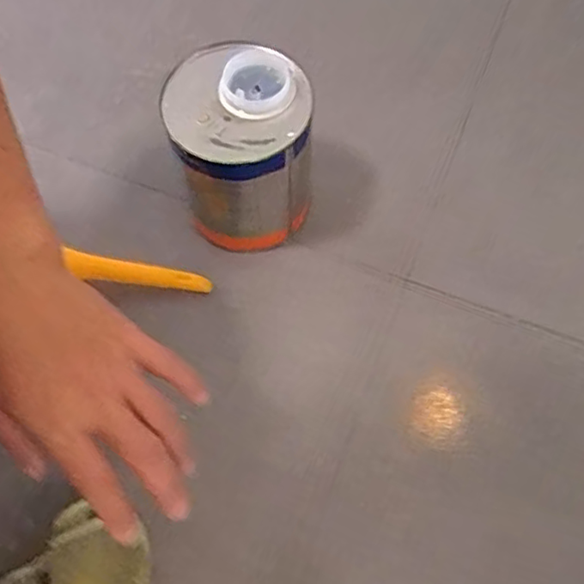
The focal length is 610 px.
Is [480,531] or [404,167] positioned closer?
[480,531]

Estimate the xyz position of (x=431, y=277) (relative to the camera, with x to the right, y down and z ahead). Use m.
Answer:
(0.110, -0.011, 0.479)

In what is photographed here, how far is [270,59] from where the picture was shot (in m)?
0.41

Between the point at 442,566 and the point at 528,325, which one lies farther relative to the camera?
the point at 528,325

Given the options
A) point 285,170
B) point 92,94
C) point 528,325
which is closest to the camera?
point 285,170

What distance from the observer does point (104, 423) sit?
293 millimetres

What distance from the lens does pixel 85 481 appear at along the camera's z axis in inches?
11.47

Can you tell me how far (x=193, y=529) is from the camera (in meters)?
0.41

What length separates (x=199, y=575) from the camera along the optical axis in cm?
39.9

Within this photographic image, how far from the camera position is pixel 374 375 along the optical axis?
46.1 centimetres

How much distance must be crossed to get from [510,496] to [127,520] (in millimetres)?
267

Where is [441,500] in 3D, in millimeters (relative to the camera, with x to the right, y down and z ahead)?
(103, 145, 423)

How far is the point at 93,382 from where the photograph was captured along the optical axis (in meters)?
0.29

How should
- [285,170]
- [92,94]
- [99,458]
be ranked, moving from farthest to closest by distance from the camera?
[92,94], [285,170], [99,458]

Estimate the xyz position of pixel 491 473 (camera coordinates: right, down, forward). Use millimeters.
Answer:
(141, 129, 431)

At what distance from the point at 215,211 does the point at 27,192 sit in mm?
187

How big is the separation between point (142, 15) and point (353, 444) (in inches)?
16.75

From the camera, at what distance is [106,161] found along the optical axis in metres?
0.53

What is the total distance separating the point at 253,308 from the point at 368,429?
129 mm

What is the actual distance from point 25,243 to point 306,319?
240 mm

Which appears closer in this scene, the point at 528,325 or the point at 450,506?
the point at 450,506

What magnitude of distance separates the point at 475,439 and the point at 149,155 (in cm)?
34.9

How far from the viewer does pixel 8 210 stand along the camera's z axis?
0.28 metres
